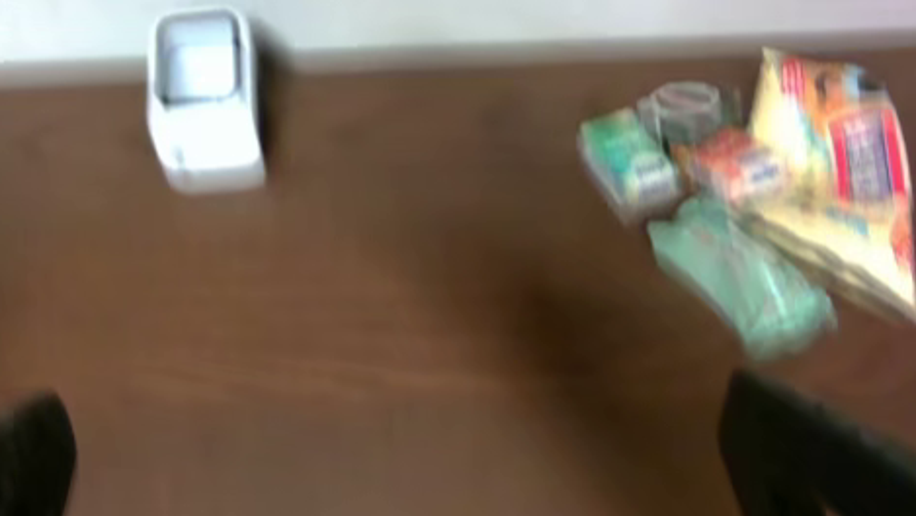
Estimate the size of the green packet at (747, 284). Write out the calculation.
Actual span ≈ 12.6 cm
Opposite edges: (676, 215), (807, 343)
Apparent span = √((807 - 676)² + (343 - 215)²) = 183 px
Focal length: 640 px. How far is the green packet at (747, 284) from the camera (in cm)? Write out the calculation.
Distance = focal length × actual span / apparent span = 640 × 12.6 / 183 = 44.1 cm
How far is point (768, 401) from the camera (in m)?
0.082
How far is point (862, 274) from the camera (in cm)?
43.0
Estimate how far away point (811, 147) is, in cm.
49.6
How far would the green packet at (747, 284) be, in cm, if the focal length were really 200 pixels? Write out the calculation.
Distance = focal length × actual span / apparent span = 200 × 12.6 / 183 = 13.8 cm
